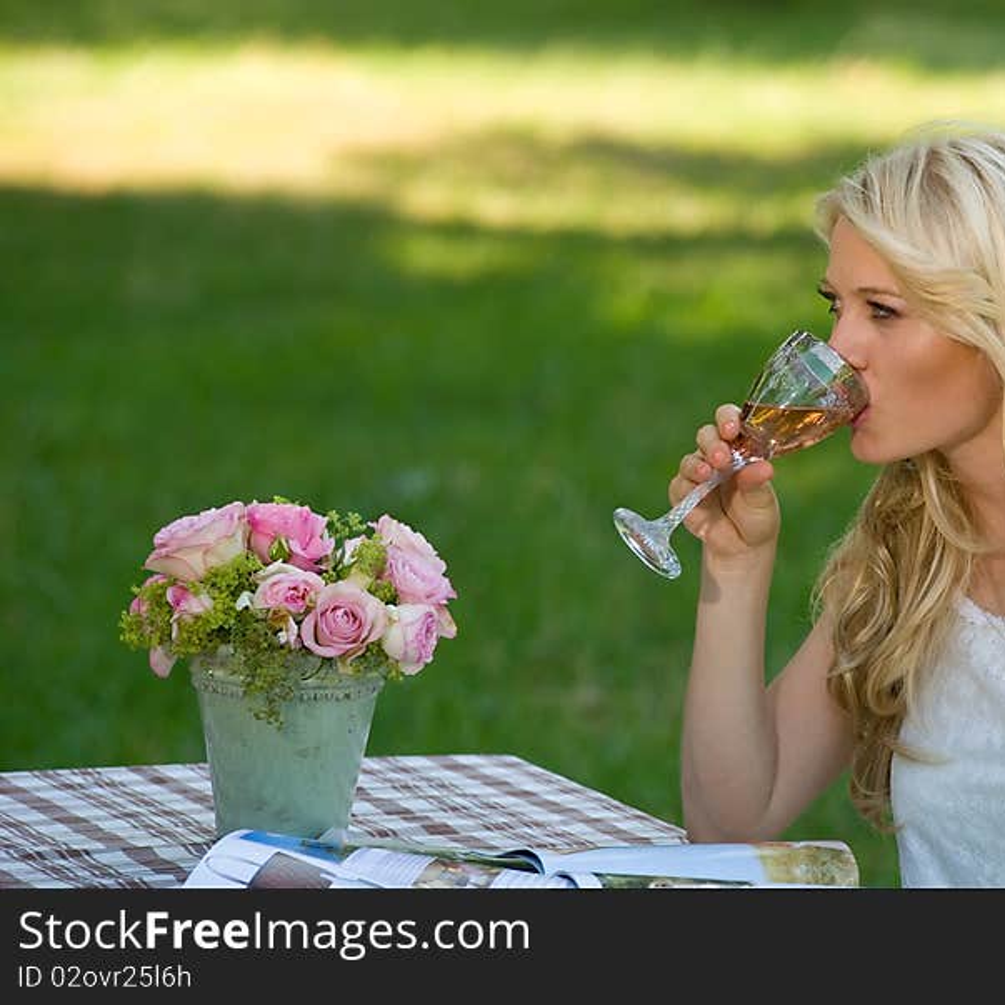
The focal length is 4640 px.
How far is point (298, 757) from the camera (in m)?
5.262
